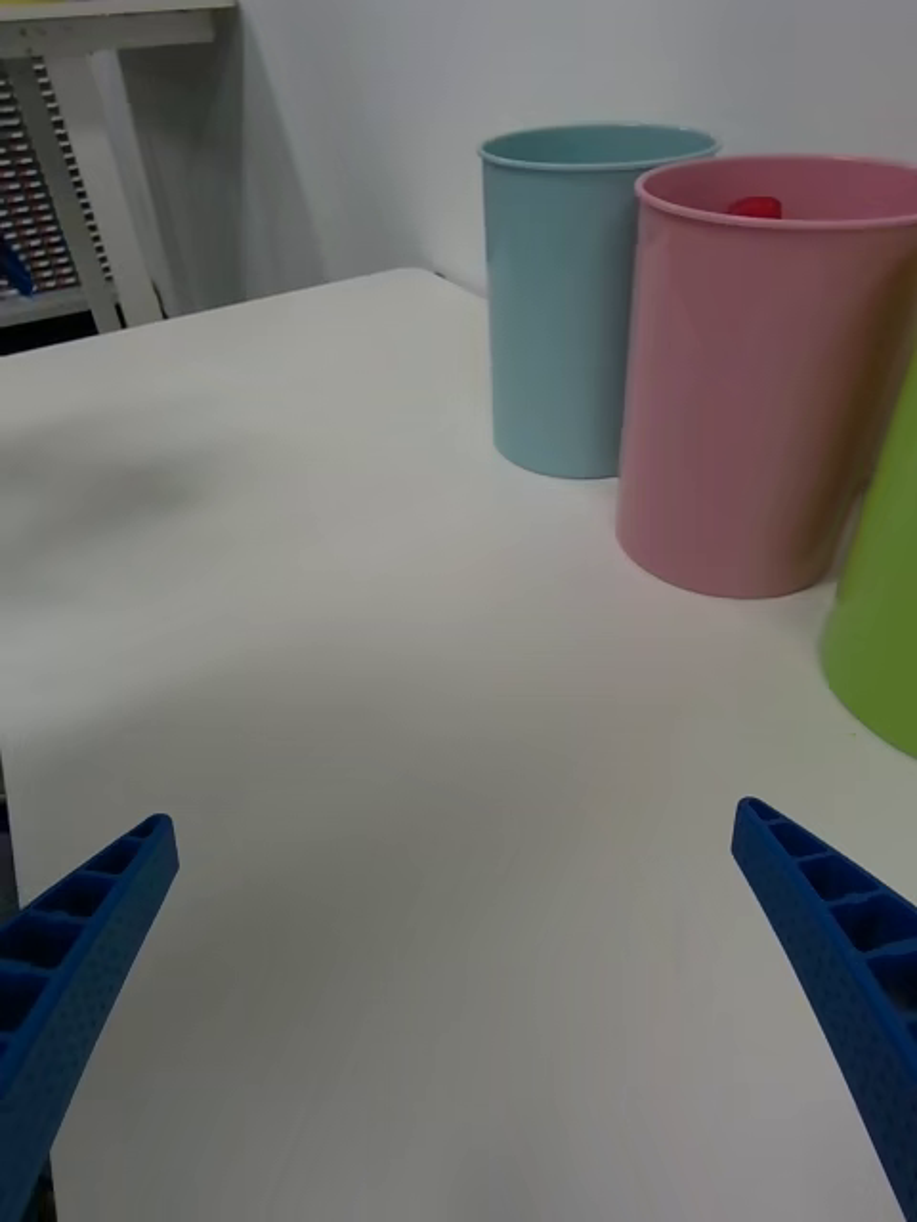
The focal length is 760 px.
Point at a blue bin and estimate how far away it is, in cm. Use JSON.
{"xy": [577, 296], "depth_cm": 49.8}
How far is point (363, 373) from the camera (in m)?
0.769
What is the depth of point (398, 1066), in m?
0.278
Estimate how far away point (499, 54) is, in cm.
75.8
